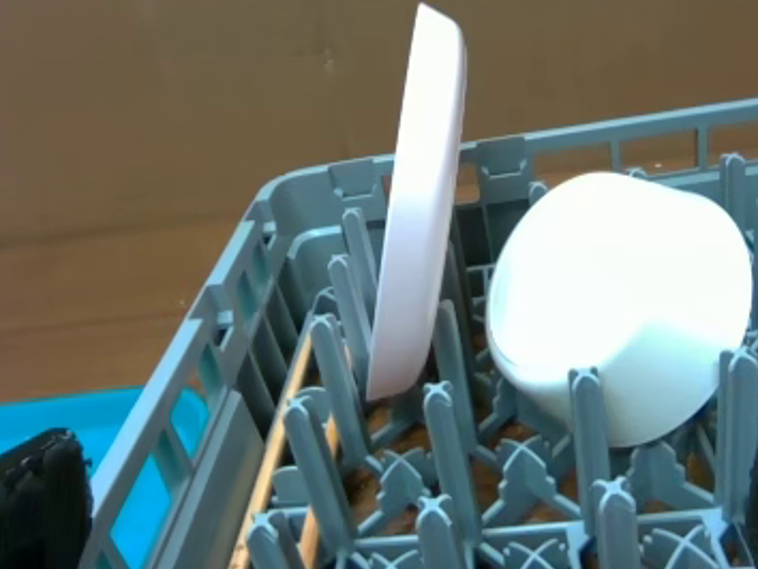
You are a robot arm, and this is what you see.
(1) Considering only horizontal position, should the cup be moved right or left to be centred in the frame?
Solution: left
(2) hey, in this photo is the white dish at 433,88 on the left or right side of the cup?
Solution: left
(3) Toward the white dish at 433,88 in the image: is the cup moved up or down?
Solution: up
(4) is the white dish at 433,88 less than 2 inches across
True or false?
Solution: true
